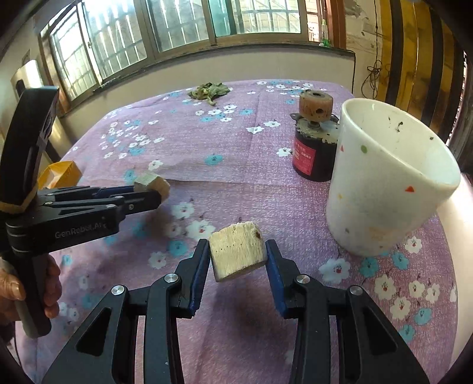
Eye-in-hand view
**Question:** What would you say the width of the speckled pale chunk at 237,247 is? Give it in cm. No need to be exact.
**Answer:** 3

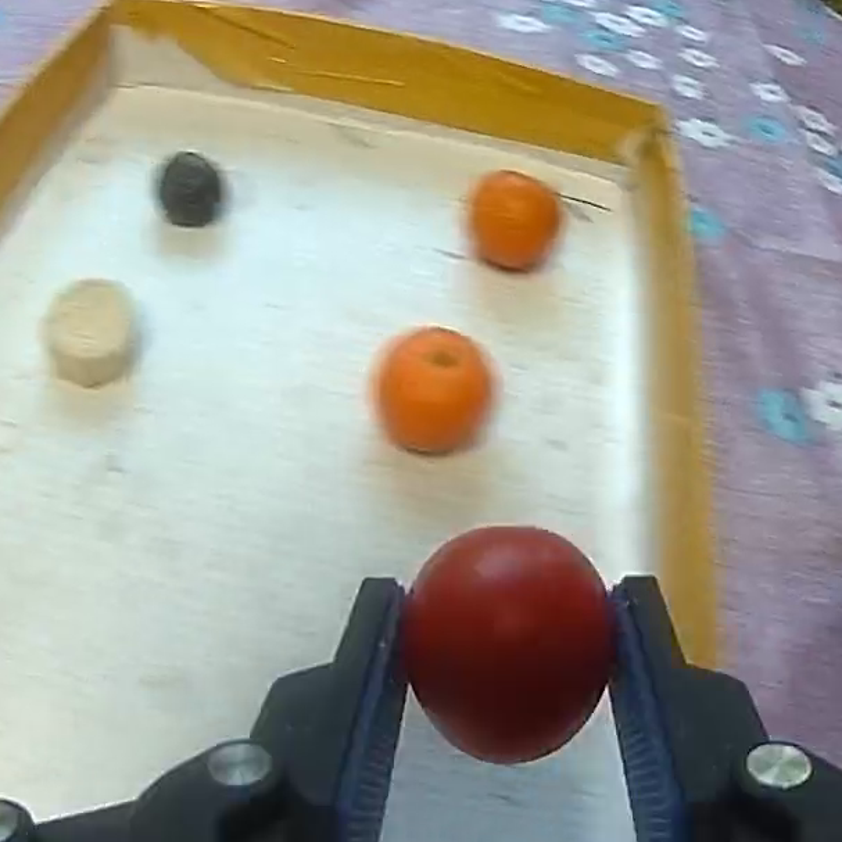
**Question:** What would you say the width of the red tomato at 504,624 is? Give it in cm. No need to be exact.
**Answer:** 3

